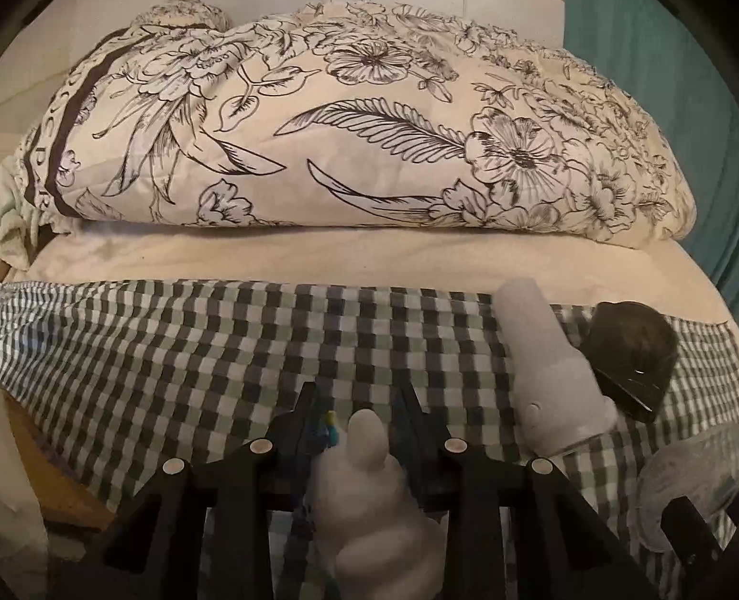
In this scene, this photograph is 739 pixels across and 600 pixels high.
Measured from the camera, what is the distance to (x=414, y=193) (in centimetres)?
20.4

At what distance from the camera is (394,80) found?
0.180 meters

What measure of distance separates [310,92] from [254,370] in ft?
0.627

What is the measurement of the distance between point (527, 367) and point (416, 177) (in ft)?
0.480

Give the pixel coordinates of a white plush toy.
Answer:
[367, 486]

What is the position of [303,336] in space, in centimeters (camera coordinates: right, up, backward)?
(-3.6, -2.0, -16.0)

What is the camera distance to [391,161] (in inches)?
7.57

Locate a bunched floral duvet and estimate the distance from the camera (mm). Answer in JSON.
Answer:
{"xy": [343, 133], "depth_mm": 181}

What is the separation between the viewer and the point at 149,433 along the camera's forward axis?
0.367ft

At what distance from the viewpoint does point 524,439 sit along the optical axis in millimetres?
119

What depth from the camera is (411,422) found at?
0.087m

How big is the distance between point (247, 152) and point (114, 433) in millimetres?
204

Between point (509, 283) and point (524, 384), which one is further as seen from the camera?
point (509, 283)

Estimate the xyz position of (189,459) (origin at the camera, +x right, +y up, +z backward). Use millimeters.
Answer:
(-86, -75, -107)

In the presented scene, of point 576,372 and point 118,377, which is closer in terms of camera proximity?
point 576,372

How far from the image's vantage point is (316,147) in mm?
184

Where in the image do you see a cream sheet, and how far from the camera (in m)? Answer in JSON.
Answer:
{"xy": [271, 262], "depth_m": 0.209}

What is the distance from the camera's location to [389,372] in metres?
0.148

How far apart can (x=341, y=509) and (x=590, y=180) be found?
307 millimetres

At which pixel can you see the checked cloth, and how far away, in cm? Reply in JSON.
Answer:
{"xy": [176, 353], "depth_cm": 14.6}

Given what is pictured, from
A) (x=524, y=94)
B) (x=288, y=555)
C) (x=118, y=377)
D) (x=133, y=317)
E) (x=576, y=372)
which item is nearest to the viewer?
(x=288, y=555)
